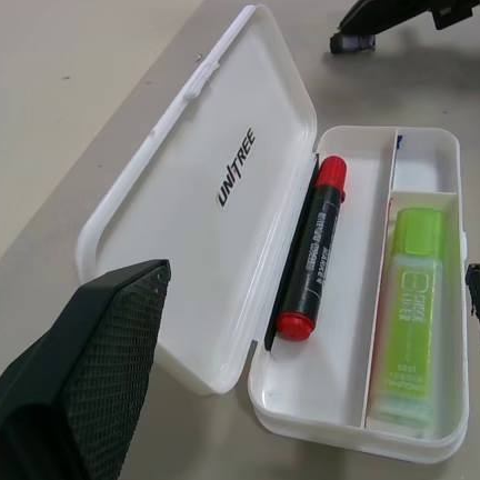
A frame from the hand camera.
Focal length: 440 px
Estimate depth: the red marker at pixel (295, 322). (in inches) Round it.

approximately 7 in

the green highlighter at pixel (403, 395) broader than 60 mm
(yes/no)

no

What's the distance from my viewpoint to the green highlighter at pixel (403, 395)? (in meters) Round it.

approximately 0.16 m

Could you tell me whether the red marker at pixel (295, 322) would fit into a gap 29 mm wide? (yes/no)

yes

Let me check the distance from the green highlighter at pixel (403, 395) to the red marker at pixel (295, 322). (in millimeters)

approximately 53 mm

